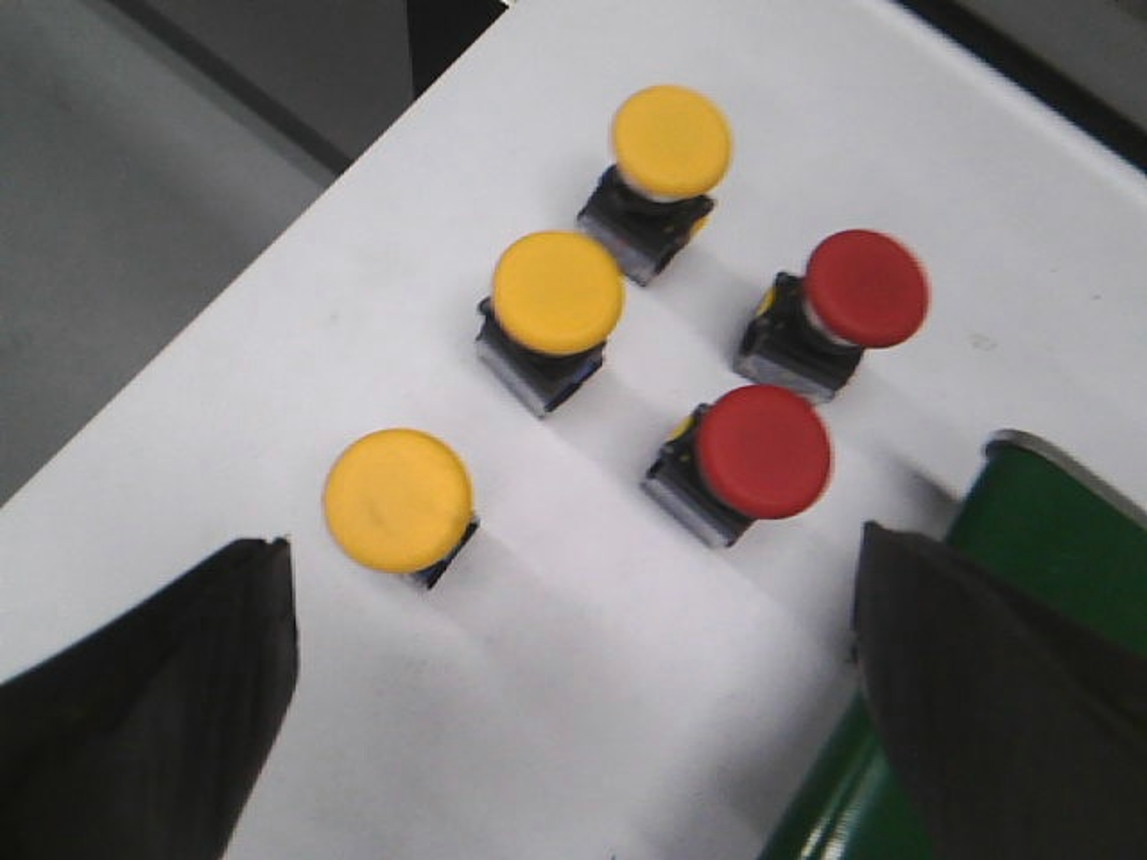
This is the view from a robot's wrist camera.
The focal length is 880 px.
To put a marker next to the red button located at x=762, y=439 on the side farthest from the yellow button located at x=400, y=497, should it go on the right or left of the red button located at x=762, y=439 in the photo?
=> Right.
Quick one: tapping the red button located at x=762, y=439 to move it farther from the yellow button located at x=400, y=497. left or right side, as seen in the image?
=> Left.
